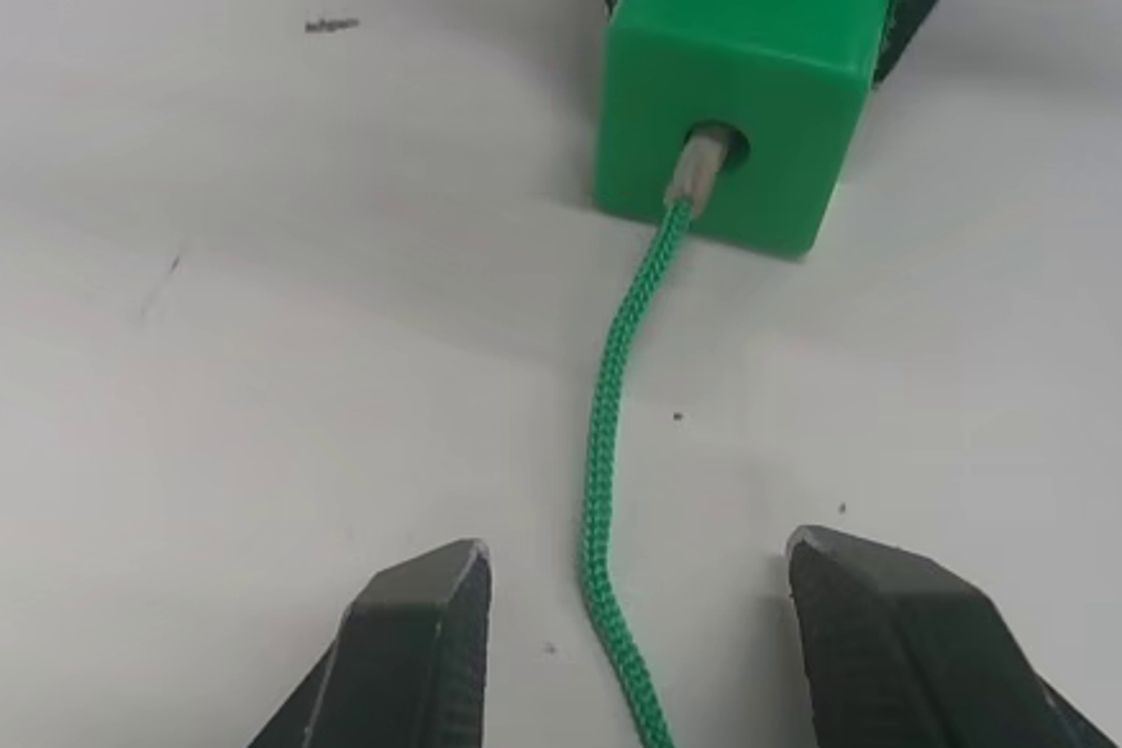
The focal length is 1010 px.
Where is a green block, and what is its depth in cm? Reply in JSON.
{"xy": [746, 24], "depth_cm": 10.6}
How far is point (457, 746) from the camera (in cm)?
7.4
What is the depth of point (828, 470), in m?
0.110
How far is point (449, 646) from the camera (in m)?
0.074
